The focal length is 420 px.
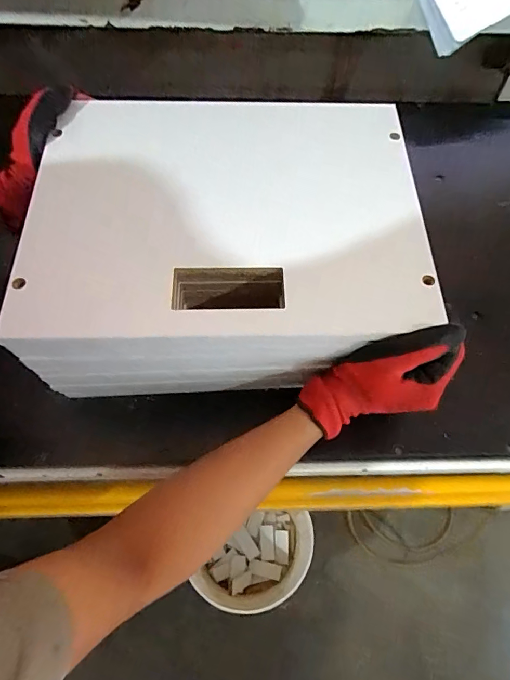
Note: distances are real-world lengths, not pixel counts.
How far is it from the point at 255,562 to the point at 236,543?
0.224ft

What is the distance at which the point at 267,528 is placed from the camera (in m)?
1.103

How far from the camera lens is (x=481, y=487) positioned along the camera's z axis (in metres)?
0.540

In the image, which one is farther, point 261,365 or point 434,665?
point 434,665

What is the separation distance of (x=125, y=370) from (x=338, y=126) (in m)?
0.354

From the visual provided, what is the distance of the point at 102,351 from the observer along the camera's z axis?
0.365 m

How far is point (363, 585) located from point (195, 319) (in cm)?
116.7

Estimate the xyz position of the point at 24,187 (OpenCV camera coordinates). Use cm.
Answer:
(-24.7, -16.1, 46.9)

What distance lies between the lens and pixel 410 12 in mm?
620

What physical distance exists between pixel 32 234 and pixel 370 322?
31.1cm

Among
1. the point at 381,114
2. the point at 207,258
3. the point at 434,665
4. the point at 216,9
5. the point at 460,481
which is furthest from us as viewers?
the point at 434,665

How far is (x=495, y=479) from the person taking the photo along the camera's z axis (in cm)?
53.7

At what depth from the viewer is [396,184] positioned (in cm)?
47.1

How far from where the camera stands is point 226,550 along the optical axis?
1080 mm

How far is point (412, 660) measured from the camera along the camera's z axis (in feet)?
3.469

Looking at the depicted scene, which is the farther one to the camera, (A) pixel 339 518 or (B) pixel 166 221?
(A) pixel 339 518

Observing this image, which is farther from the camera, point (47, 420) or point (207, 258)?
point (47, 420)

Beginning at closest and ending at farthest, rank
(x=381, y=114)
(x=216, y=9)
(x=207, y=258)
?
(x=207, y=258)
(x=381, y=114)
(x=216, y=9)

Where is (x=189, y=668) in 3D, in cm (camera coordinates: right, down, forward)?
(-18.2, 91.4, 109.4)

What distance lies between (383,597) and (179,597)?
60.9 cm

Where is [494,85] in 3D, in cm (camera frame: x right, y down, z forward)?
(52.9, -55.7, 94.4)

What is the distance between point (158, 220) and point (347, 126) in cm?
24.7

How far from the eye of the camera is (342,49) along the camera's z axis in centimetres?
92.4
